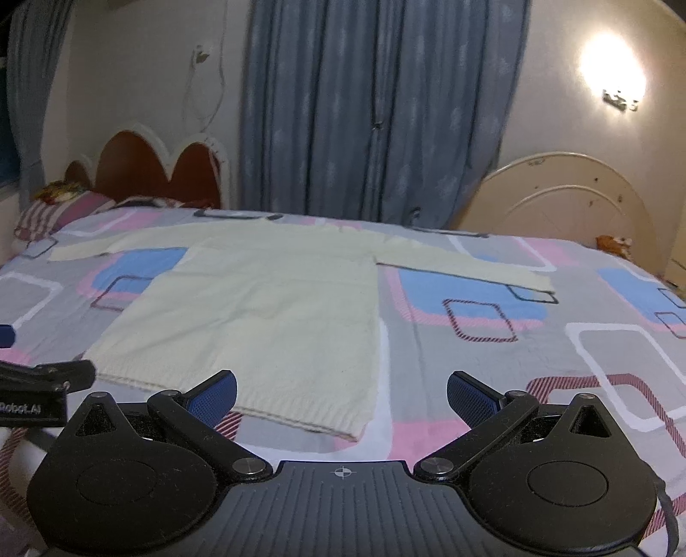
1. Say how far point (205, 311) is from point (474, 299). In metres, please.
about 0.412 m
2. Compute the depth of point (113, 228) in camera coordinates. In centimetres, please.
about 63.3 cm
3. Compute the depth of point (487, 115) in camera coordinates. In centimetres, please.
about 124.0 cm
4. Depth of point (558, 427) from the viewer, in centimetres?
about 6.1 cm
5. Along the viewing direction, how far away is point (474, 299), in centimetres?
about 49.2 cm
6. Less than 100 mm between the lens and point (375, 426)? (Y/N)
N
